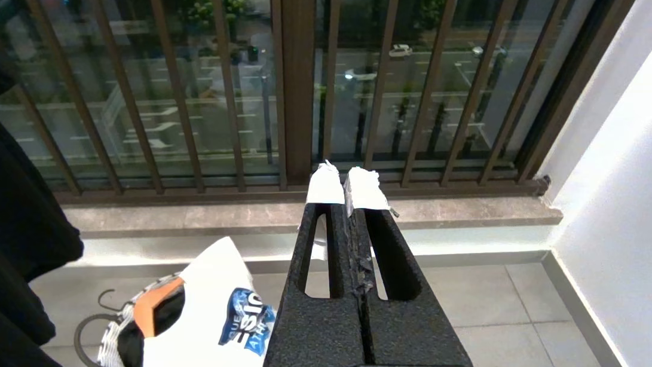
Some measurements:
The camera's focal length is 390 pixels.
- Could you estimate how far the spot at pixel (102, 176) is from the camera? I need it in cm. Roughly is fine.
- 114cm
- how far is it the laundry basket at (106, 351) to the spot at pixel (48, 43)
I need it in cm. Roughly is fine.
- 70cm
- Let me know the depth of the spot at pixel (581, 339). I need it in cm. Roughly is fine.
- 119cm
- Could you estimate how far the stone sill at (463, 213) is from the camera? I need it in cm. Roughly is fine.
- 119cm
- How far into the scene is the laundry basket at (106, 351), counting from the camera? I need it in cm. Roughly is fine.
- 83cm
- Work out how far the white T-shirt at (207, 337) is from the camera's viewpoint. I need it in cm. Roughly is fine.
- 82cm
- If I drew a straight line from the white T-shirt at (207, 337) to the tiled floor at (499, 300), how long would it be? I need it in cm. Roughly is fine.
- 94cm
